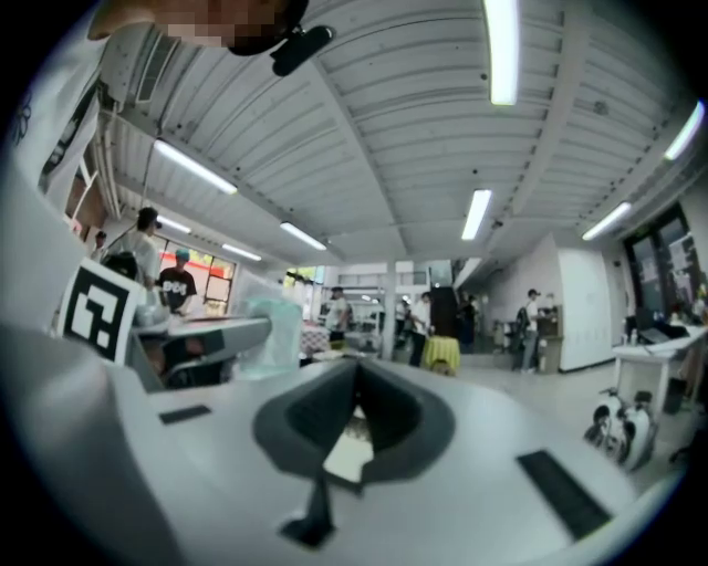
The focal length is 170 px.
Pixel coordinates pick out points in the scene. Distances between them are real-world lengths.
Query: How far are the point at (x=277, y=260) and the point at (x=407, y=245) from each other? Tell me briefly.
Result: 3.98 meters or so.
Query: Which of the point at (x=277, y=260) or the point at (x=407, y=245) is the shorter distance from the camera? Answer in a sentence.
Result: That's the point at (x=407, y=245).
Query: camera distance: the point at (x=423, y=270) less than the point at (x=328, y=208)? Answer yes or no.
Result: No.
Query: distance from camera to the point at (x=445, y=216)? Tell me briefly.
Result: Approximately 2.63 meters.
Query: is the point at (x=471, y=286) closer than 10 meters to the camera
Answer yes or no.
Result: Yes.
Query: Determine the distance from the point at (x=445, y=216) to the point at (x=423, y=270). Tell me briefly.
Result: Around 2.83 meters.
